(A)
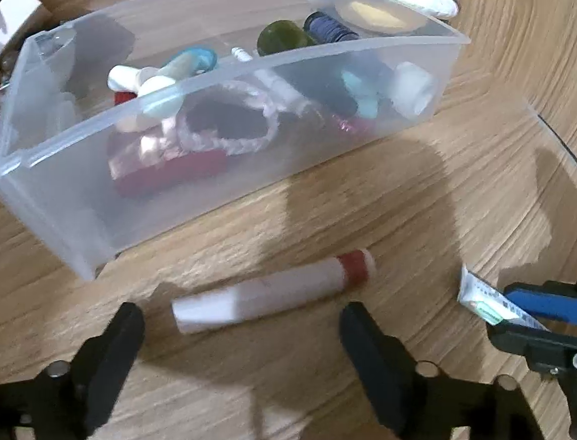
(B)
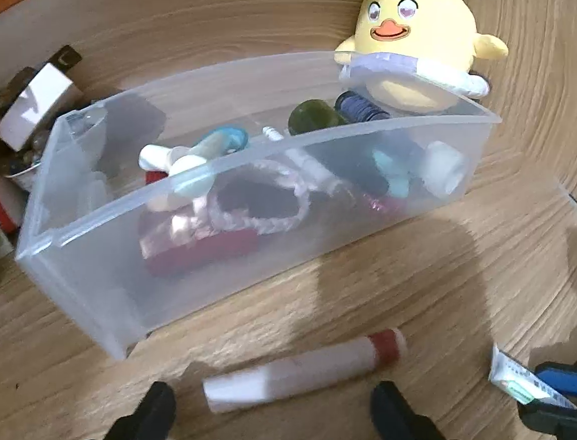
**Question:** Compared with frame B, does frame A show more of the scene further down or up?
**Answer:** down

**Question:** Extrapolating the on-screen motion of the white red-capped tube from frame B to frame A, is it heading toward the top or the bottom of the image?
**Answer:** the top

